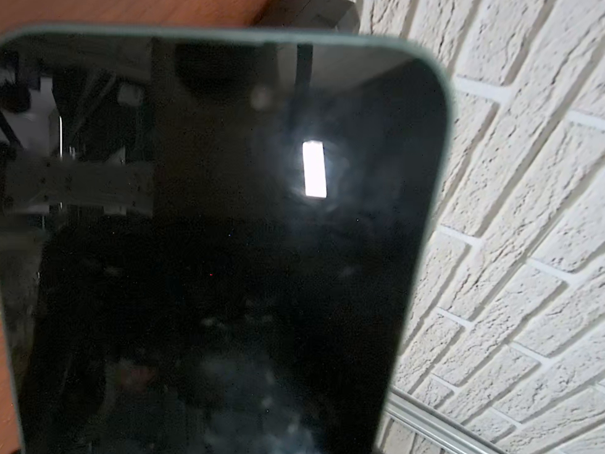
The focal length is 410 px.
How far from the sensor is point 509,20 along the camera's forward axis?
0.389 meters

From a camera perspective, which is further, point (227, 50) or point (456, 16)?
point (456, 16)

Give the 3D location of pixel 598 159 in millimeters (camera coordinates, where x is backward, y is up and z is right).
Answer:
(-438, 56, 246)

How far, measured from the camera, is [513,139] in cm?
45.4

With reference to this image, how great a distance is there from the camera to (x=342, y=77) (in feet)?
0.187

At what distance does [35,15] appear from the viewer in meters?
0.164

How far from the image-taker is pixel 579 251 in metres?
0.506

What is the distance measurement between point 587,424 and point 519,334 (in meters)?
0.166

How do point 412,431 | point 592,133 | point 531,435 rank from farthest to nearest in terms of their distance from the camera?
1. point 412,431
2. point 531,435
3. point 592,133

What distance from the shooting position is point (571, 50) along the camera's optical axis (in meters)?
0.390

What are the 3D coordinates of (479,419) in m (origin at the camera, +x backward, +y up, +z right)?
(-0.788, -0.299, 0.277)

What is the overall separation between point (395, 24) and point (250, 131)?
1.354ft

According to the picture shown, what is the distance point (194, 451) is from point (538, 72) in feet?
1.402

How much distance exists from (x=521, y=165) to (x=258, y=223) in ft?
1.508

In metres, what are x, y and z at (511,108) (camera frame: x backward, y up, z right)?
(-0.436, 0.101, 0.180)

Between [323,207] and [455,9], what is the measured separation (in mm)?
396

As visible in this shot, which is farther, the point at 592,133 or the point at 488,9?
the point at 592,133

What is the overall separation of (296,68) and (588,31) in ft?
1.317

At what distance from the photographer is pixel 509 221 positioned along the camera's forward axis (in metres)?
0.515

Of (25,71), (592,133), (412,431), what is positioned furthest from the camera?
(412,431)

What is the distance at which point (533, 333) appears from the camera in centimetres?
60.8

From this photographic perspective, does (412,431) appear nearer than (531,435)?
No

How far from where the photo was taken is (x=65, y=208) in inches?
2.13
